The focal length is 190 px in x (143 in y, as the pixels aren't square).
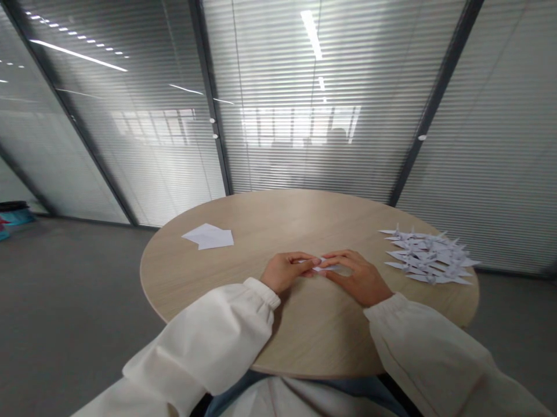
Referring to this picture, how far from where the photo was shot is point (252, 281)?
0.952ft

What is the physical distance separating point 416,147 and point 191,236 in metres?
1.174

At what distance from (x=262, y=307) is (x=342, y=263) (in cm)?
15.4

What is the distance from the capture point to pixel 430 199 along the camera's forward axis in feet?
3.392

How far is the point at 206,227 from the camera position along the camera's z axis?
579 mm

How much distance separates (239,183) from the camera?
134.0 cm

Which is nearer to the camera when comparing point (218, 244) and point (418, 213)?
point (218, 244)

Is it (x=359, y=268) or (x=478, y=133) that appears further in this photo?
(x=478, y=133)

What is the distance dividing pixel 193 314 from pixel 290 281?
0.473ft

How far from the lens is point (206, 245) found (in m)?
0.485

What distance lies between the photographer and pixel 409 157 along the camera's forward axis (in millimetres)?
975

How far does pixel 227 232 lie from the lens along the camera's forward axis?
54.8 centimetres

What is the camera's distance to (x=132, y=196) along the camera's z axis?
70.46 inches

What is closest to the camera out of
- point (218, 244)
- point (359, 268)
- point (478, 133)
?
point (359, 268)

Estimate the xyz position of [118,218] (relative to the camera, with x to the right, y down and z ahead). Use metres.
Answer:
(-1.703, 0.136, 2.006)

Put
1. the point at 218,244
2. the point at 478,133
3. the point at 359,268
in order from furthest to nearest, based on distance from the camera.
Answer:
1. the point at 478,133
2. the point at 218,244
3. the point at 359,268

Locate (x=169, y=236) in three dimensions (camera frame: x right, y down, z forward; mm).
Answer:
(-307, 106, 526)

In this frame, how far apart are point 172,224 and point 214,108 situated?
0.935m

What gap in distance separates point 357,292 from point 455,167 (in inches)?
44.93

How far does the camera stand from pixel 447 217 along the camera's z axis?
106.7cm

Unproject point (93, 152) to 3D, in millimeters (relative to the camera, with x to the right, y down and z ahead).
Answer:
(-1492, -608, 1535)

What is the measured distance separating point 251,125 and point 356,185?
23.469 feet
